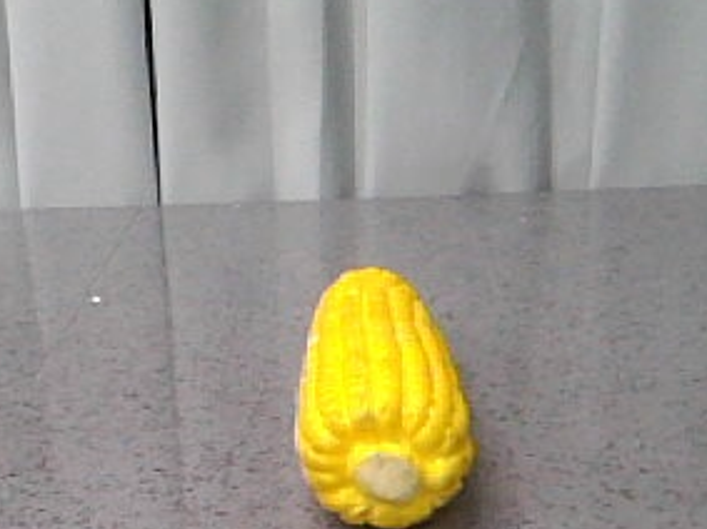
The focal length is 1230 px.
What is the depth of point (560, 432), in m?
0.422
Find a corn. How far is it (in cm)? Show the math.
Location: (380, 400)
Opposite edges: (296, 419), (461, 378)
Size in the image = √((461 - 296)² + (419 - 378)²) = 170 px
Real size ≈ 5.2 cm
Distance = focal length × real size / size in the image = 1230 × 5.2 / 170 = 37.6 cm
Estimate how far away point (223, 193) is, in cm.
78.0
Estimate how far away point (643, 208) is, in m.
0.710
